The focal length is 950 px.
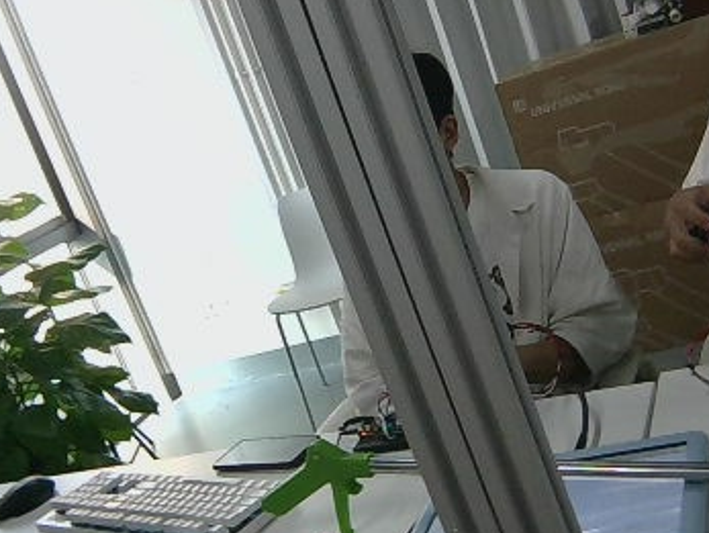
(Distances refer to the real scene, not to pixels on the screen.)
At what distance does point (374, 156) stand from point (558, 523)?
0.198 meters

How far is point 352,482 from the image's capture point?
105.2 centimetres

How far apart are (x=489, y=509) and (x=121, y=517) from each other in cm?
92.8

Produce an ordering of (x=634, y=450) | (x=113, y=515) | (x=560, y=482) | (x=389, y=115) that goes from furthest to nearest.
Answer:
1. (x=113, y=515)
2. (x=634, y=450)
3. (x=560, y=482)
4. (x=389, y=115)

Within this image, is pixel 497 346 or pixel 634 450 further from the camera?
pixel 634 450

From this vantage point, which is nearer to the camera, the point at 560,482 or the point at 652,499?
the point at 560,482

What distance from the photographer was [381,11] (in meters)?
0.408

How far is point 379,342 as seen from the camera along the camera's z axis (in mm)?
458

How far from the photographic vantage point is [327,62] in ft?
1.369

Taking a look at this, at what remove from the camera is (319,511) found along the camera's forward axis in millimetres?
1160

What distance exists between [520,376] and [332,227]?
11.6cm

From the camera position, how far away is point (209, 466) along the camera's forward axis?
137.2cm

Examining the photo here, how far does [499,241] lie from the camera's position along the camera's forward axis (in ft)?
4.978

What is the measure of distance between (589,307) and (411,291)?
3.486ft

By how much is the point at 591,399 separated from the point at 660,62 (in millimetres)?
1776

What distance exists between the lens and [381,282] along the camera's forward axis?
450 mm

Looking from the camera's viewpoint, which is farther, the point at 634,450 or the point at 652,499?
the point at 634,450

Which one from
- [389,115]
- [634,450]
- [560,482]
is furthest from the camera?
[634,450]

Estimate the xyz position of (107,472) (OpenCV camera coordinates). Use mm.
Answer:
(-385, 321, 1504)

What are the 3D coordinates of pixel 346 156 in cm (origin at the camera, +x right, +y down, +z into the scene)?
(-0.4, -5.0, 43.0)

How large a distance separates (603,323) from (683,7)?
60.58 inches

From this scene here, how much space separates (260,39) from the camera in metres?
0.425

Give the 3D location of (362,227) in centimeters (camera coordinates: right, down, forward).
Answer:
(0.4, -1.8, 44.0)
